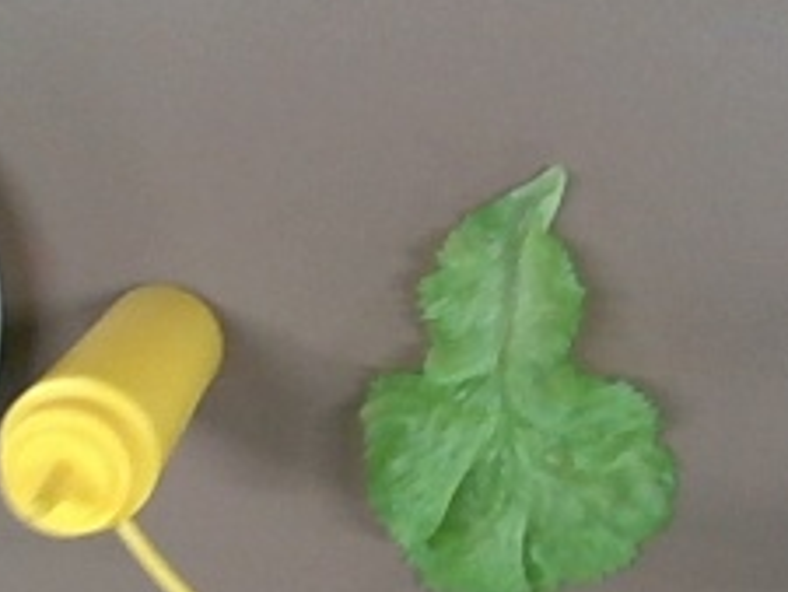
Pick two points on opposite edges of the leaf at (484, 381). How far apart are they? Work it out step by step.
Real size: about 13.8 cm
Opposite edges: (438, 260), (564, 587)
Apparent size = sqrt((564 - 438)^2 + (587 - 260)^2) = 350 px
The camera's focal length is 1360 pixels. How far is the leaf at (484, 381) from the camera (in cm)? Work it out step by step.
Depth = focal length * real size / apparent size = 1360 * 13.8 / 350 = 53.6 cm
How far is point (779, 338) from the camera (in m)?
0.514
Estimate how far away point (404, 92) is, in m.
0.500
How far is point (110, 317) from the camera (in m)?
0.478
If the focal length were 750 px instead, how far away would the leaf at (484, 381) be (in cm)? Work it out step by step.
Depth = focal length * real size / apparent size = 750 * 13.8 / 350 = 29.6 cm
